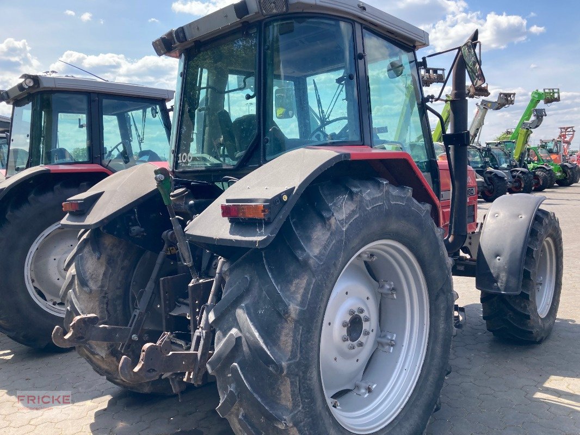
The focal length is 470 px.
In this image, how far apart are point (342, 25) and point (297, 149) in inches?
33.9

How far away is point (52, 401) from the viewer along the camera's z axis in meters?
3.26

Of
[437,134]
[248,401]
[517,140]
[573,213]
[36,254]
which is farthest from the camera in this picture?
[517,140]

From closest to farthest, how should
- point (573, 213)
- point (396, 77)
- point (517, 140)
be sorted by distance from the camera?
point (396, 77) < point (573, 213) < point (517, 140)

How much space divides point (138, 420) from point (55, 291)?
7.07 ft

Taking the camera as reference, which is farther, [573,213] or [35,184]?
[573,213]

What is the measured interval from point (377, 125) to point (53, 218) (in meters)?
3.18

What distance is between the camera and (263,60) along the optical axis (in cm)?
251

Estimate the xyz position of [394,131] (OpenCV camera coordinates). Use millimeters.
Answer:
(671, -551, 3051)

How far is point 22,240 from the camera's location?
169 inches

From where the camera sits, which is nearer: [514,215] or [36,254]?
[514,215]

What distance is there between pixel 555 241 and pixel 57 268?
14.7 ft

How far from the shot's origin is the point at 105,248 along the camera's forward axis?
2.72 m

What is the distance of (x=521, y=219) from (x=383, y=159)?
1.68 m

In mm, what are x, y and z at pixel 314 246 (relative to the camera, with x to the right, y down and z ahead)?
(94, 114, 1849)

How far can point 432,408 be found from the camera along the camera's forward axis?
8.06ft

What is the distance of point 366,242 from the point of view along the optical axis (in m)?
2.12

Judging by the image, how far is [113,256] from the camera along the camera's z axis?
8.96ft

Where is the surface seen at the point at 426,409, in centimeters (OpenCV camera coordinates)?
(70, 99, 243)

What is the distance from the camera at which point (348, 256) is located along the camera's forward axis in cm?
198

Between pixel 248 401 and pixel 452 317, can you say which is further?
pixel 452 317

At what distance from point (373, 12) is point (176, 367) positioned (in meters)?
2.17

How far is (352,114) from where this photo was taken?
8.59ft
